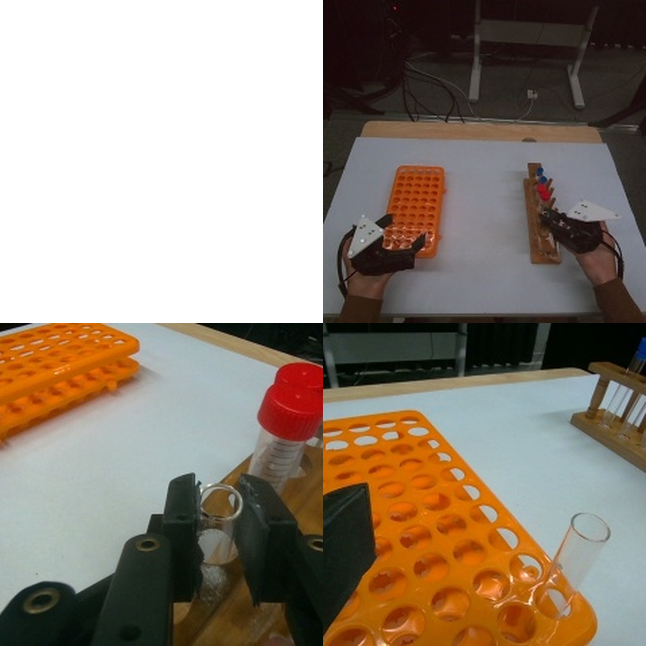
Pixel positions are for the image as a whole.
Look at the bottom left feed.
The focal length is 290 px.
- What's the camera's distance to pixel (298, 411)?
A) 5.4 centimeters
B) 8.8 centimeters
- B
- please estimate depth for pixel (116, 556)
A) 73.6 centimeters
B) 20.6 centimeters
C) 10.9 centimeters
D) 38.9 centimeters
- B
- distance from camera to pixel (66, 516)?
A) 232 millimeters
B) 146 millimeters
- A
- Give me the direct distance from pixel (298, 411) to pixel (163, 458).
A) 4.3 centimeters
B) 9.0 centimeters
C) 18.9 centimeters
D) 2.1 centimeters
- C
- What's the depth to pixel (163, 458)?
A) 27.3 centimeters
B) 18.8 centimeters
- A
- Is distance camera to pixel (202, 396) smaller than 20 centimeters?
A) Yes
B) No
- B
